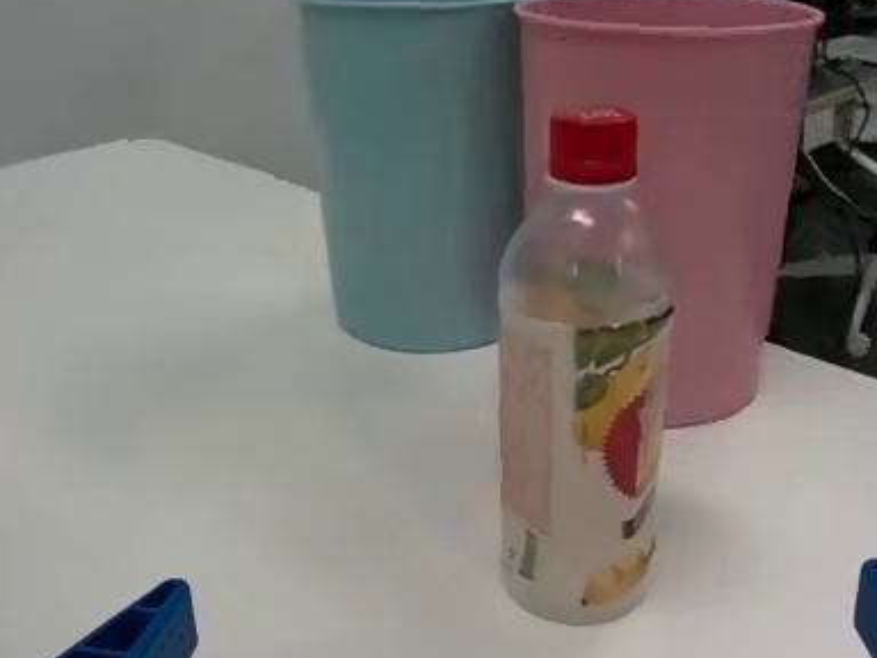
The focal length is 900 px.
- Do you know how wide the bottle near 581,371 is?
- 65 millimetres
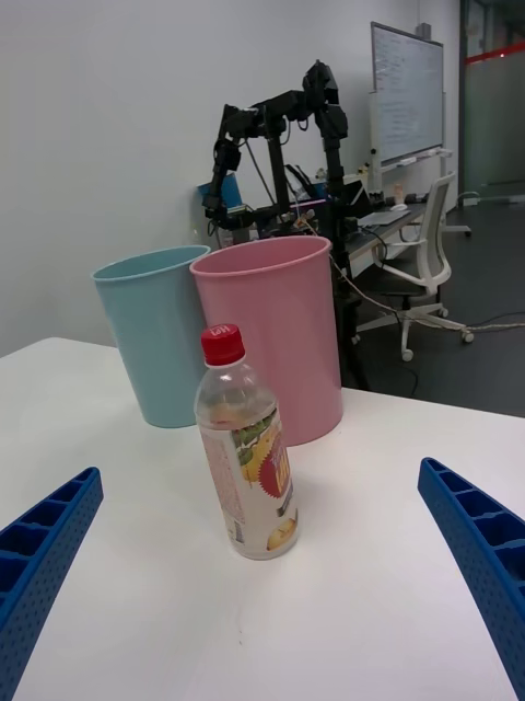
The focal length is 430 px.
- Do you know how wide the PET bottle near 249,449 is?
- 64 millimetres
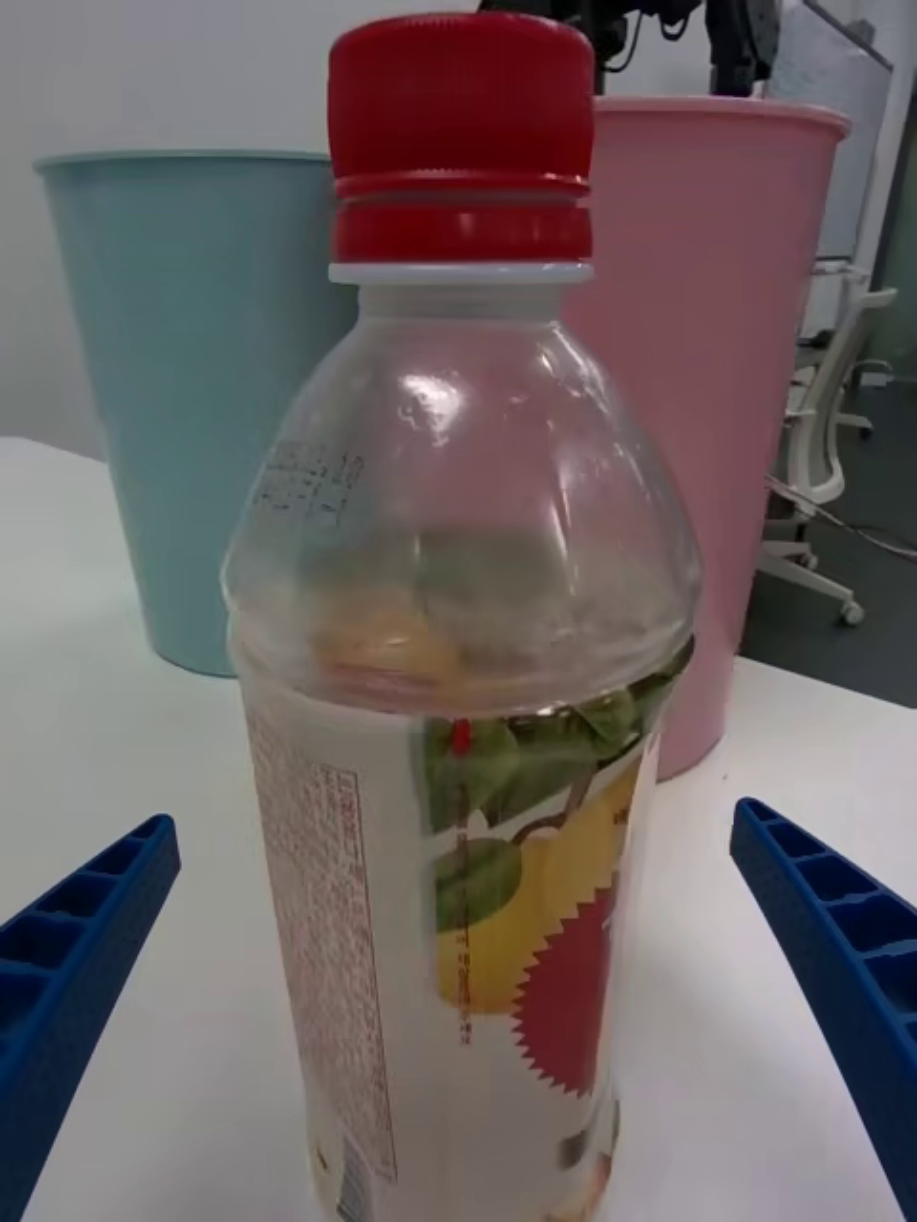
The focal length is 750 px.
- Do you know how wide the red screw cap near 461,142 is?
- 29 millimetres
